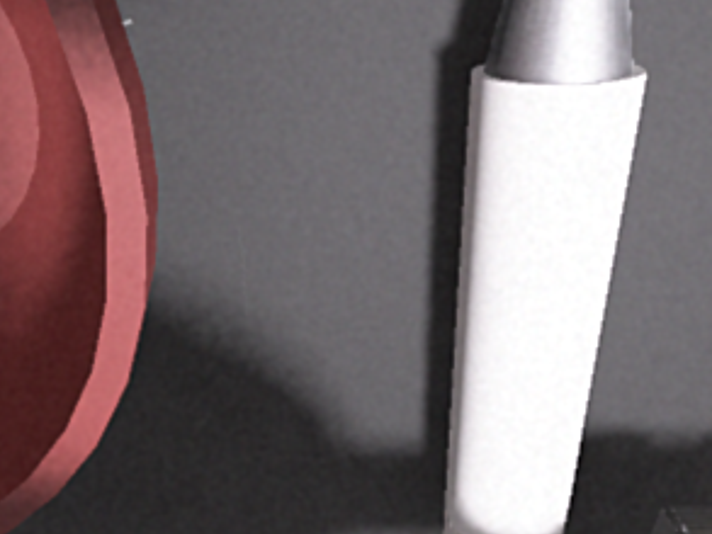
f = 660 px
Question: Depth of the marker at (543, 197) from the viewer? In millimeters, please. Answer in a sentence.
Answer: I'd estimate 73 mm.

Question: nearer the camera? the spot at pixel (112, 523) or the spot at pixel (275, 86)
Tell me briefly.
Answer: the spot at pixel (275, 86)

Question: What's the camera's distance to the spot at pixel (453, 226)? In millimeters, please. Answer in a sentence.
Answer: It's about 93 mm away.

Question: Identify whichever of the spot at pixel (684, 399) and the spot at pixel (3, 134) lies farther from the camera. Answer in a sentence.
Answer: My answer is the spot at pixel (684, 399).

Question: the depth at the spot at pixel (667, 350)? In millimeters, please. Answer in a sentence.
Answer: The camera is 104 mm from the spot at pixel (667, 350).

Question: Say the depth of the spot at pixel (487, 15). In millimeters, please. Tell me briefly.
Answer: 82 mm from the camera.

